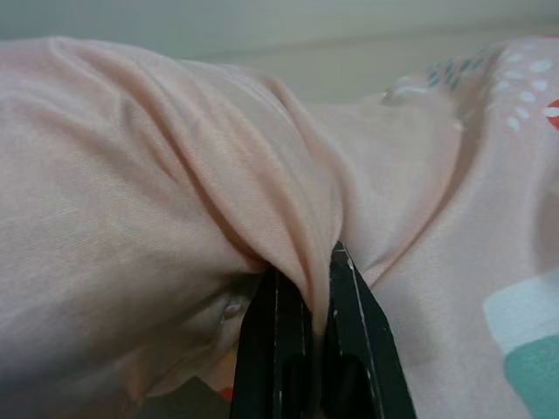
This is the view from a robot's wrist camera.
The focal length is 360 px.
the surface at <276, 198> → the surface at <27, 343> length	5cm
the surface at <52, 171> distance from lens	7cm
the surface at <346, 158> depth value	11cm
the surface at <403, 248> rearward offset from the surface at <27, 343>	4cm
